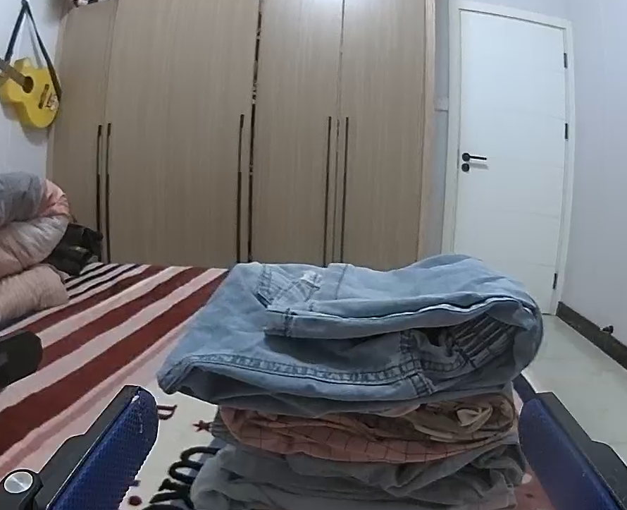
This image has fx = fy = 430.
depth of the point at column 525, row 195:
250 cm
lens-to-point at column 170, row 257 distance:
218 cm
camera range to the point at column 274, row 249:
214 cm
range the point at column 274, row 249 to the point at column 577, row 357:
166 cm
distance the point at column 587, row 455 to the point at column 77, row 63:
271 cm
the point at column 577, row 357 depth value:
189 cm
